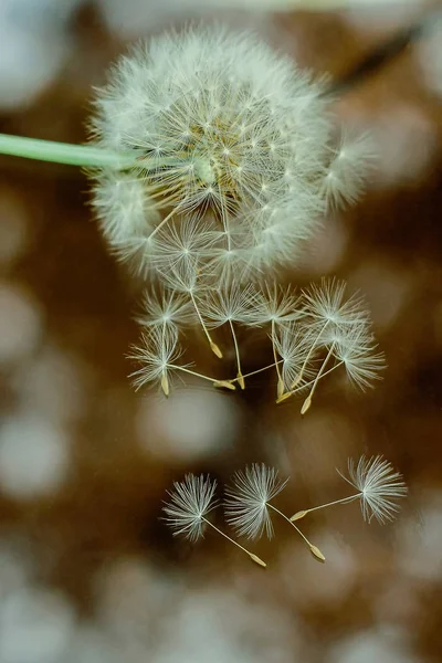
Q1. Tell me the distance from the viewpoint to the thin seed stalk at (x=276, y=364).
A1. 17.1 cm

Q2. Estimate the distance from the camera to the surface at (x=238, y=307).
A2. 17.0 cm

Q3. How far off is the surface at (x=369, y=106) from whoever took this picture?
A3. 17.3 cm

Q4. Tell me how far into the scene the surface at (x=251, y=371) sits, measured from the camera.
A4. 17.2 cm

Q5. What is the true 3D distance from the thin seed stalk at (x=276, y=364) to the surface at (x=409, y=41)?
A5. 5.8 cm

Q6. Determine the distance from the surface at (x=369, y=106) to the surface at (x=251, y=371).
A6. 4.9 cm

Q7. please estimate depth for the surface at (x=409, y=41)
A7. 17.3 cm

